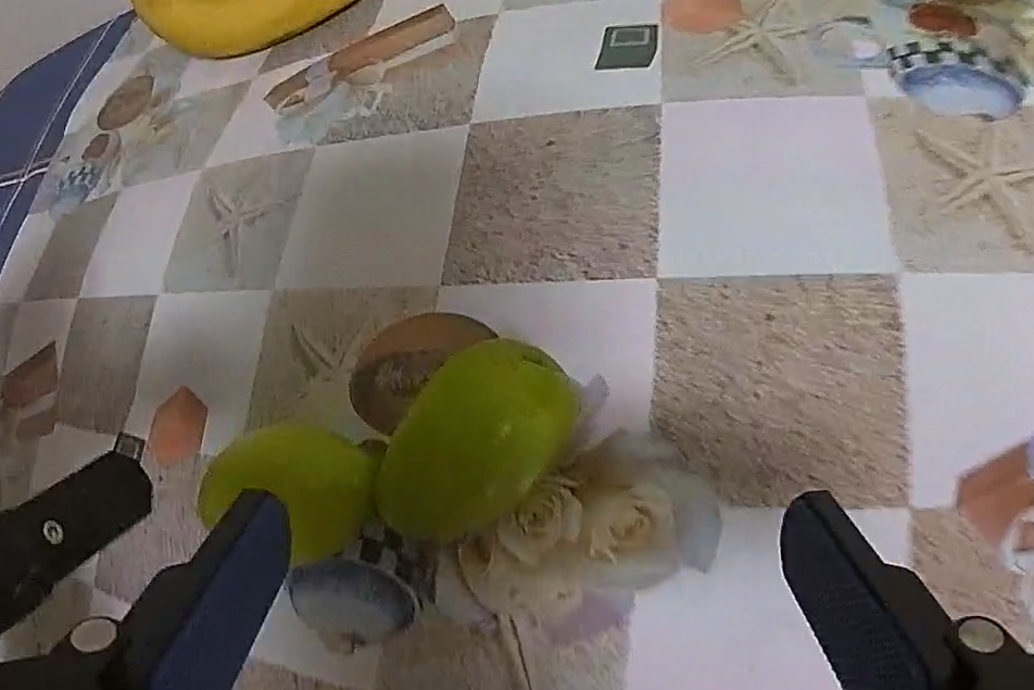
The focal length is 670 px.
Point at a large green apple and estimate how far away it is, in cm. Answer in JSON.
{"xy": [493, 419], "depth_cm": 14.3}
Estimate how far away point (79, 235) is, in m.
0.29
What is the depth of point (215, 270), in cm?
23.6
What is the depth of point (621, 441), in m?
0.16
